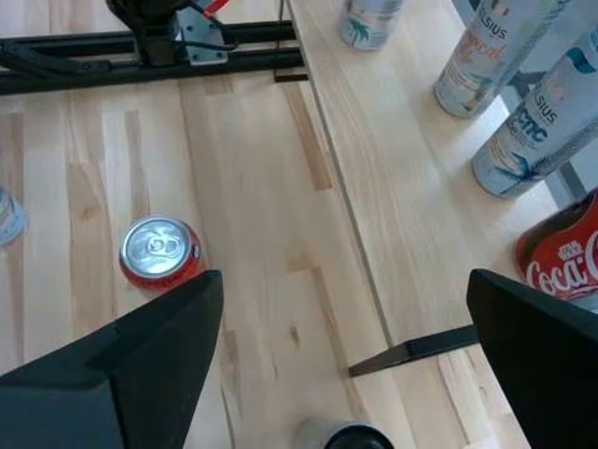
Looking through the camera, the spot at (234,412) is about forty centimetres away.
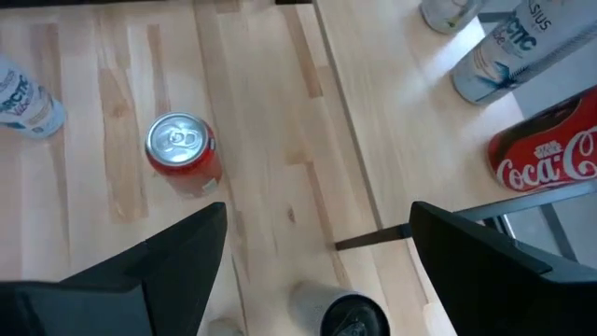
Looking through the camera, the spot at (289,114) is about forty-four centimetres away.
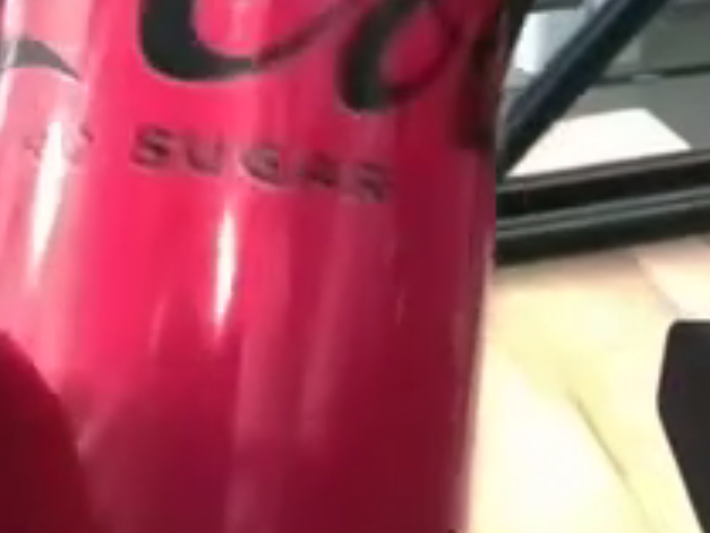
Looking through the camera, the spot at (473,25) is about twelve centimetres away.
